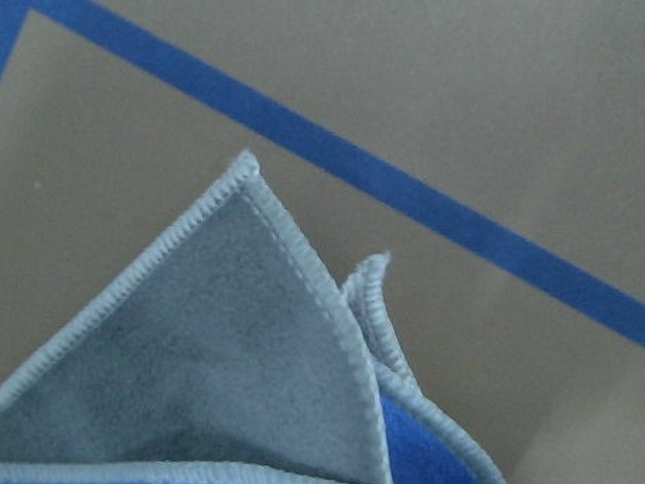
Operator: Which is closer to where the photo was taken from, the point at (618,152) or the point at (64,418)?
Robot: point at (618,152)
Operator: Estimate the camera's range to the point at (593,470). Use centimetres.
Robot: 17.9
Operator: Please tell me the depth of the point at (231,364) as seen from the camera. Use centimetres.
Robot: 18.1
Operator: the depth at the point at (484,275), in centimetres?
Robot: 17.7
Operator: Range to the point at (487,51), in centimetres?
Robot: 17.0
